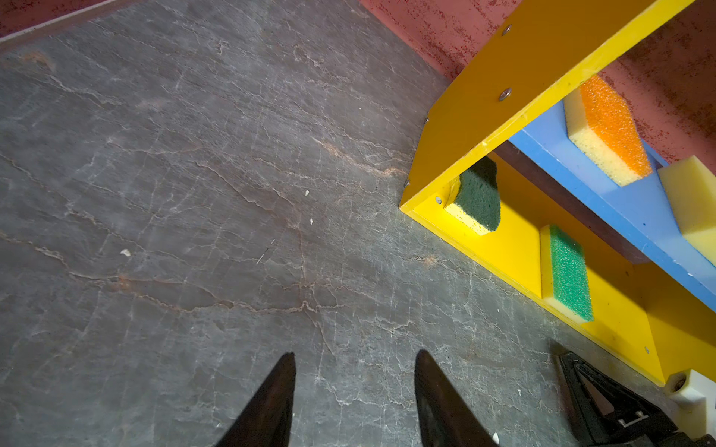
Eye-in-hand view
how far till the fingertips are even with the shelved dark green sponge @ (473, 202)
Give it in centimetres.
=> 22.3 centimetres forward.
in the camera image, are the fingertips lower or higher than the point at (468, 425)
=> In the camera image, the fingertips appear higher than the point at (468, 425).
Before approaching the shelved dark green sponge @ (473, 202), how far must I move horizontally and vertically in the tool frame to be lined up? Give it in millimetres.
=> The gripper should go 149 millimetres to the right and 31 millimetres down.
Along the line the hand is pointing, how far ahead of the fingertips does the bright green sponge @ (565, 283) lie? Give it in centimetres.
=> 20.3 centimetres in the pointing direction.
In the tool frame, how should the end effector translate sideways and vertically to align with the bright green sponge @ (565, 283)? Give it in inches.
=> To center the bright green sponge @ (565, 283) on the tool axis, the gripper moves 11.2 inches to the right and 5.2 inches down.
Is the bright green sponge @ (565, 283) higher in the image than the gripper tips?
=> Yes.
